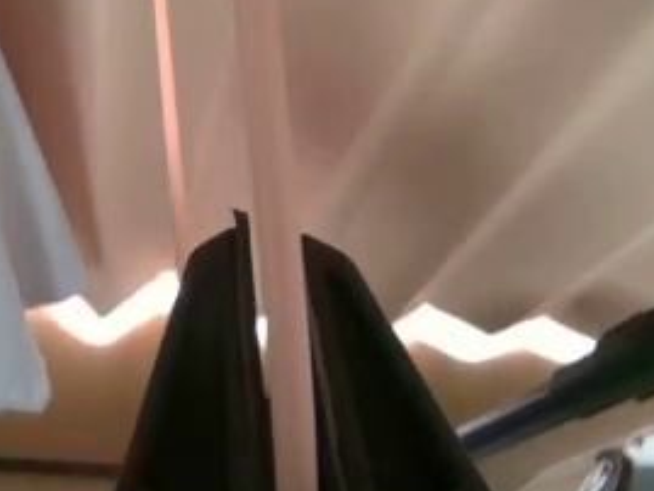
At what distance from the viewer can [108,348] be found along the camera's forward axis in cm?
96.4

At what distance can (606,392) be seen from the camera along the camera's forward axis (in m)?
0.354

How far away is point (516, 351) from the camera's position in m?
1.200

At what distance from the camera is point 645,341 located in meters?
0.331

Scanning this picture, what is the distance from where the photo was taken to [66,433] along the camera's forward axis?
0.914 metres
